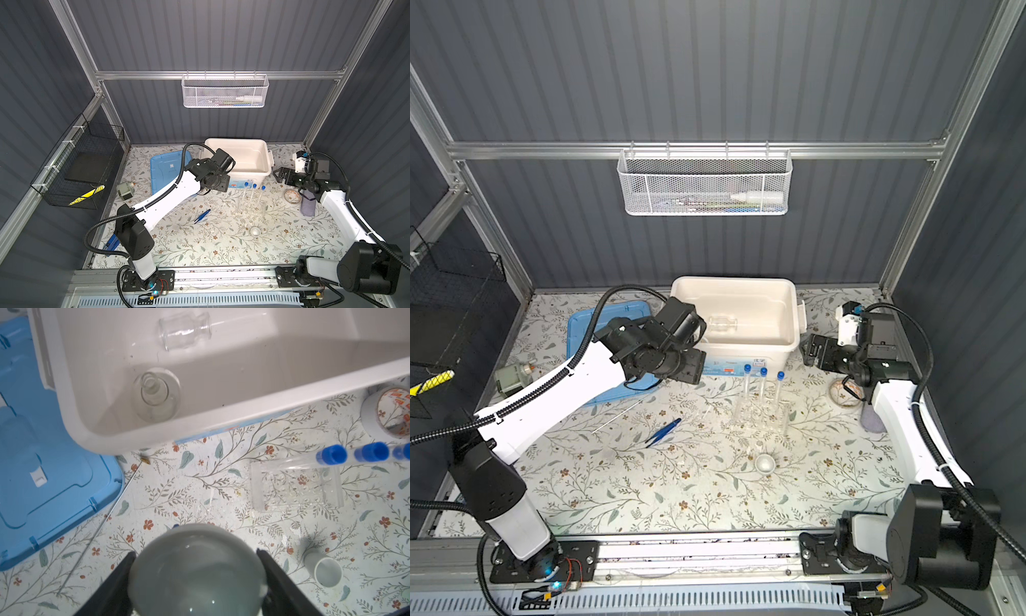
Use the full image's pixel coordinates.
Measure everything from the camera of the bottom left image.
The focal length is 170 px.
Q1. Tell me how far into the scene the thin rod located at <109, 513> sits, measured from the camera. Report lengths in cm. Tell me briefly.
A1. Estimated at 27.7 centimetres.

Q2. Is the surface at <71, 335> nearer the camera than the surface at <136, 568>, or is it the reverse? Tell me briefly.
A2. The surface at <136, 568> is nearer.

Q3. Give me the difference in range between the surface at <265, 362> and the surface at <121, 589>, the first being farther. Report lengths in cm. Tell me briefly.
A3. Looks like 25.2 centimetres.

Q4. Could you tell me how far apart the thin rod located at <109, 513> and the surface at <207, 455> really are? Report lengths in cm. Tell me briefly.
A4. Around 18.7 centimetres, point to point.

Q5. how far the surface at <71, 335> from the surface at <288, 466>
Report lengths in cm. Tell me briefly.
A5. The distance is about 33.2 centimetres.

